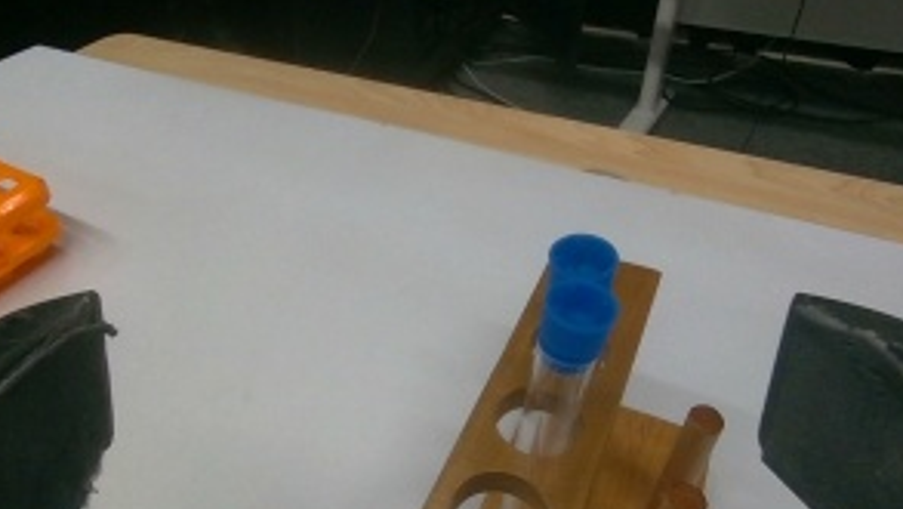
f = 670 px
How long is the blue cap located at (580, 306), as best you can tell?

I'd say 0.02 m.

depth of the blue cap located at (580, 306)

Somewhere near 0.16 m.

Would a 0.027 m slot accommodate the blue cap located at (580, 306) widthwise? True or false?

True

